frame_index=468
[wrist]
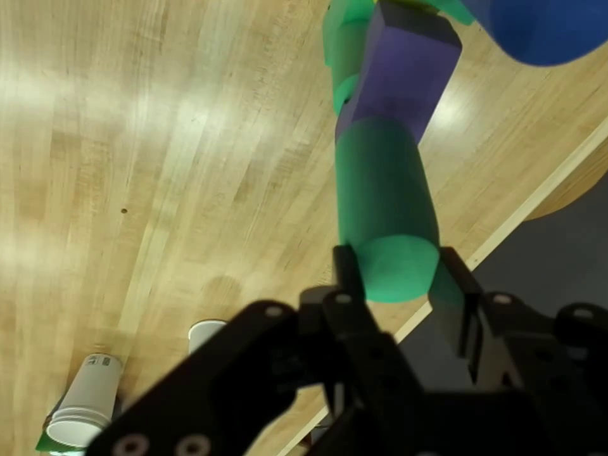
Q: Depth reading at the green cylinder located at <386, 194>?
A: About 166 millimetres.
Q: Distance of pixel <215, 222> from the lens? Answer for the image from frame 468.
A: About 531 millimetres.
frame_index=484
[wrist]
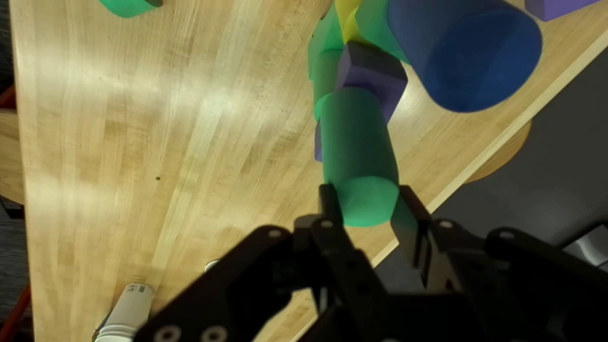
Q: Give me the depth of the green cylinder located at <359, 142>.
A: About 165 millimetres.
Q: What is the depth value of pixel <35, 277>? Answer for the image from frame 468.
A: About 594 millimetres.
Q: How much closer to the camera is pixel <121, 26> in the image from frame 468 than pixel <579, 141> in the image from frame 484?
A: 1248 millimetres.
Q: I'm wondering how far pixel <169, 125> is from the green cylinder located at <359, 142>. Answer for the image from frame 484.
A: About 358 millimetres.
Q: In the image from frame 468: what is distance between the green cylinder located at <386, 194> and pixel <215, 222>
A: About 388 millimetres.
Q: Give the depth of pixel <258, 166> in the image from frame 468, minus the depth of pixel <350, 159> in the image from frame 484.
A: 321 millimetres.
